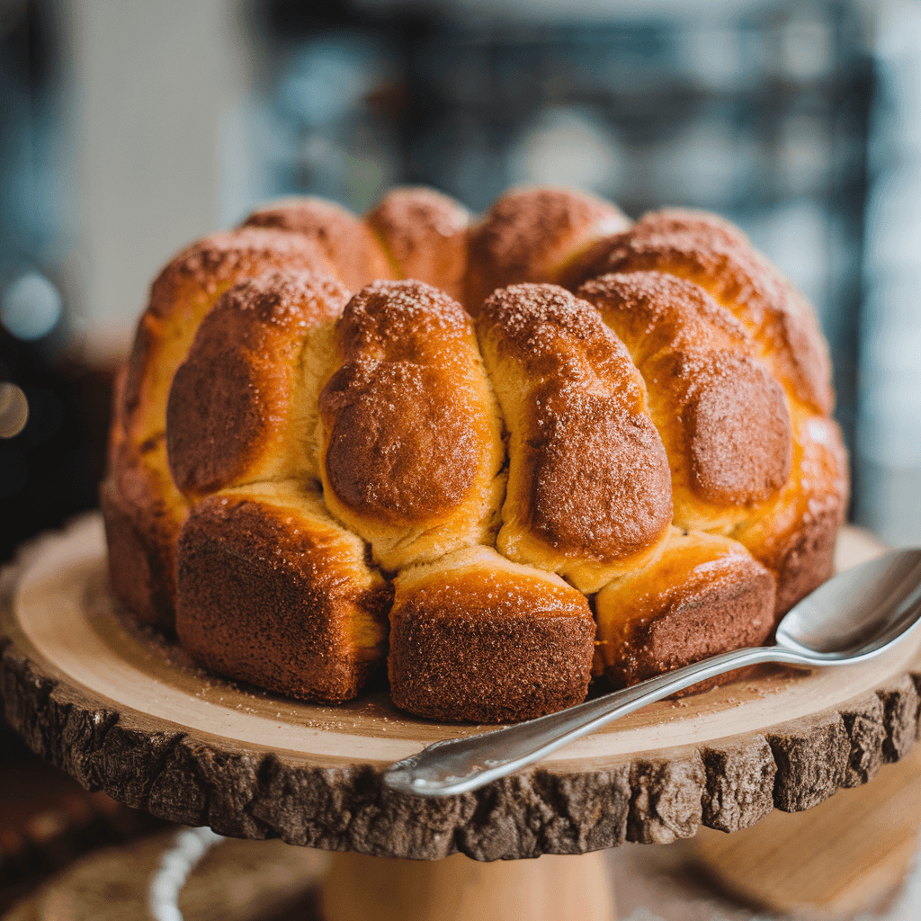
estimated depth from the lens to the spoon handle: 381 mm
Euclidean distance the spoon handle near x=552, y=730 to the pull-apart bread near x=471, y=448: 92 mm
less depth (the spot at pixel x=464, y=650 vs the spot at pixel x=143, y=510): The spot at pixel x=464, y=650
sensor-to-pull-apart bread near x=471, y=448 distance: 418 mm
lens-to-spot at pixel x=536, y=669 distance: 414 mm
